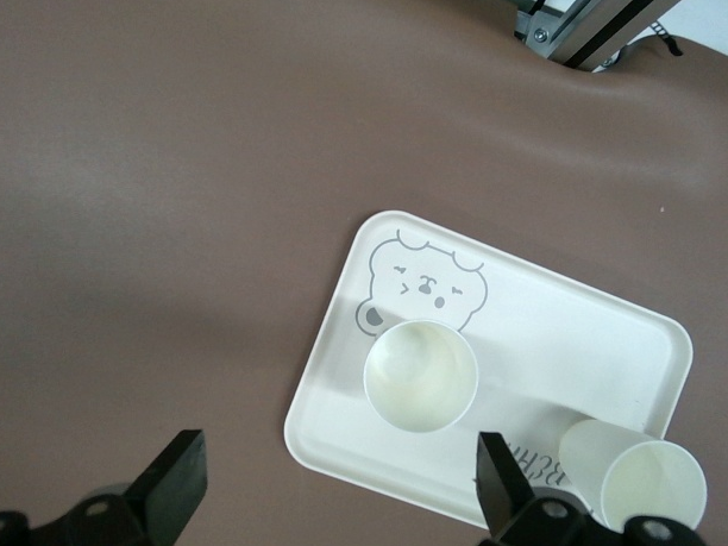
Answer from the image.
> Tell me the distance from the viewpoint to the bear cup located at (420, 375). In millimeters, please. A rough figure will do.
383
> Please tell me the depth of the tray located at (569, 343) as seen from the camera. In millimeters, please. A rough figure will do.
392
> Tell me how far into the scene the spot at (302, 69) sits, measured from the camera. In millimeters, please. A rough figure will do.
384
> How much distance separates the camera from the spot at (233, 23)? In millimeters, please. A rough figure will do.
381
